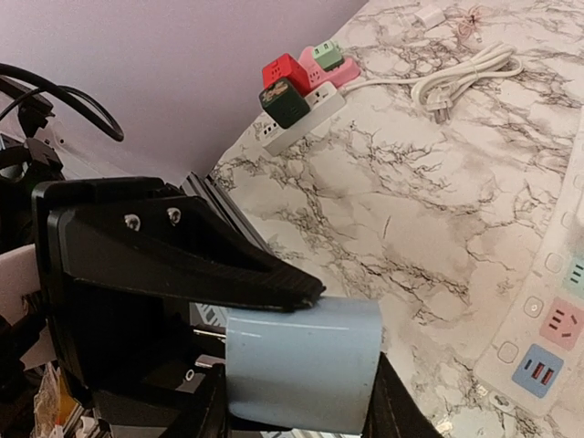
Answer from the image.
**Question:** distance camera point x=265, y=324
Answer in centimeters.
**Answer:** That's 8.0 centimeters.

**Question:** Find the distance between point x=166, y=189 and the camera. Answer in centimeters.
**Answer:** 13.3 centimeters, roughly.

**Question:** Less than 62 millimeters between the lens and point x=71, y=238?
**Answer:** no

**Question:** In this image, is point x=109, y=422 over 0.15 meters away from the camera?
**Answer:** no

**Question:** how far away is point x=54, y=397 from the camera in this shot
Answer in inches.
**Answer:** That's 31.0 inches.

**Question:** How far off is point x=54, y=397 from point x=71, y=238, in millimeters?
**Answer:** ~1218 millimeters

